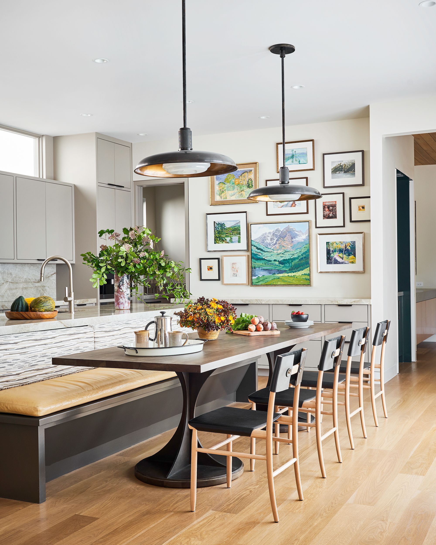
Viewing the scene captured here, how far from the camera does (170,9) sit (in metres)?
3.64

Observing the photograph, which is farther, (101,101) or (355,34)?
(101,101)

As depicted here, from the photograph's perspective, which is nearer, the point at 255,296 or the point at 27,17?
the point at 27,17

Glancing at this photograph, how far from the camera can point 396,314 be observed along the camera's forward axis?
638 cm

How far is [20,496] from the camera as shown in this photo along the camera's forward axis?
286 centimetres

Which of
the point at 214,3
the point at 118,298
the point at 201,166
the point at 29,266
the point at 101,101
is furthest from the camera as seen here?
the point at 29,266

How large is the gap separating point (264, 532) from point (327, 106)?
448 cm

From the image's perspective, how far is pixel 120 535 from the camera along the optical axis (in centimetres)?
244

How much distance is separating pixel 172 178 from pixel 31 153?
180 centimetres

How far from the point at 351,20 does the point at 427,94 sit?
1985 millimetres

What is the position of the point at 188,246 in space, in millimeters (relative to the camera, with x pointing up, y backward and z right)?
(327, -7117, -371)

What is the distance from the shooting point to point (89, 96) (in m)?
5.38

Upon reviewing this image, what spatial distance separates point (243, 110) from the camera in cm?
594

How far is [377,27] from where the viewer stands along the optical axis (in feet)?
12.9

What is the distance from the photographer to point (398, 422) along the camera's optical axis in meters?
4.30

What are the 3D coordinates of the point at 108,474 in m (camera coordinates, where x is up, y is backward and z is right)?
(-1.15, -3.23, -0.62)

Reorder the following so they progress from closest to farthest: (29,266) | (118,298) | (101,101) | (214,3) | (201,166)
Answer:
(201,166) → (214,3) → (118,298) → (101,101) → (29,266)

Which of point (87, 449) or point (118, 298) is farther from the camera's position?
point (118, 298)

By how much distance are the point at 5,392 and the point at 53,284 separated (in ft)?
13.1

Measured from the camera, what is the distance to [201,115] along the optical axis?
6102 mm

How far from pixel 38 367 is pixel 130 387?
0.57m

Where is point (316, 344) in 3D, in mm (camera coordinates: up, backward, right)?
(-772, -6066, 1054)

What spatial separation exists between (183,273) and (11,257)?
2149 millimetres
